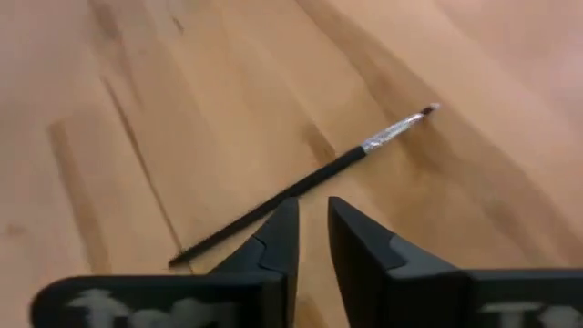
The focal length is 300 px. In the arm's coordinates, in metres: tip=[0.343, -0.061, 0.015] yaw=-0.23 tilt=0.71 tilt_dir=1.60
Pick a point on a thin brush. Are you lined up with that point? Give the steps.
Thin brush: at (300, 187)
Going straight down, the gripper lands at: (325, 220)
Error right in the picture ≈ -0.012 m
Error up in the picture ≈ 0.015 m
Picture right, in the arm's axes = (cos(yaw), sin(yaw)) = (cos(-0.23), sin(-0.23)) = (0.974, -0.228)
Picture up, in the arm's axes = (-sin(yaw), cos(yaw)) = (0.228, 0.974)
Move = error right × picture right + error up × picture up = -0.012 × (0.974, -0.228) + 0.015 × (0.228, 0.974) = (-0.008, 0.017) m
Goal = tip + move = (0.343, -0.061) + (-0.008, 0.017) = (0.335, -0.044) m
Length of the move = √((-0.008)² + 0.017²) = 0.019 m
Lined up (within 0.02 m)? 0.019 < 0.02, so yes
